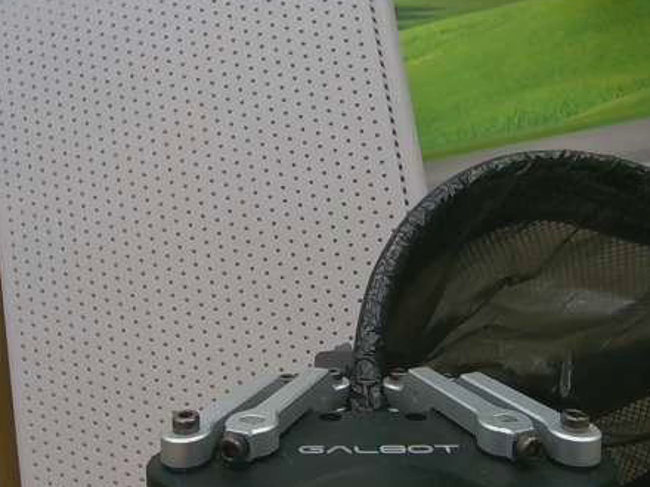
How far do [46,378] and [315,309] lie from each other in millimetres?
339

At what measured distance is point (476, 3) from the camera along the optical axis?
114.5 cm

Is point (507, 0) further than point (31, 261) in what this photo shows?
Yes

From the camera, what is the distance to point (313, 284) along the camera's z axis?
66.1 centimetres

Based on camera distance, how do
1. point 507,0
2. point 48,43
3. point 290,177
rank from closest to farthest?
point 290,177 < point 48,43 < point 507,0

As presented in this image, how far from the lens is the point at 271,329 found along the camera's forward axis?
665mm

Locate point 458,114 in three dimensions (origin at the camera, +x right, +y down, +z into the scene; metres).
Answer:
(0.265, -0.254, 1.139)

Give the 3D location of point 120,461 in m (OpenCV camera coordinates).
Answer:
(-0.238, 0.254, 0.685)

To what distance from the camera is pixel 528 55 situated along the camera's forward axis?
1123 mm

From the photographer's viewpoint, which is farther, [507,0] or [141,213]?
[507,0]

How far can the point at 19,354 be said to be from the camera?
713mm

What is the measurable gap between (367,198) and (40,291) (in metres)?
0.413

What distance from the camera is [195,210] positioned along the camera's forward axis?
68.9 cm

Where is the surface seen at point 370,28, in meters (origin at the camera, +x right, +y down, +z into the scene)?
(0.053, -0.250, 0.671)

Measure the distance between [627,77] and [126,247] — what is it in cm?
95.8

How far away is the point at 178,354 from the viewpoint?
0.680 metres

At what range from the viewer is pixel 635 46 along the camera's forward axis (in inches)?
42.93

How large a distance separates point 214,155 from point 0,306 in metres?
0.360

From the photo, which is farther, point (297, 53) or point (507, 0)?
point (507, 0)

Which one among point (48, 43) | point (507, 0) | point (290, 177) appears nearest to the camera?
point (290, 177)

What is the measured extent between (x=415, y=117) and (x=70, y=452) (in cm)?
83.0

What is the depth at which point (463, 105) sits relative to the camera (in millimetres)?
1139

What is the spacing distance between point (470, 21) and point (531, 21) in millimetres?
117
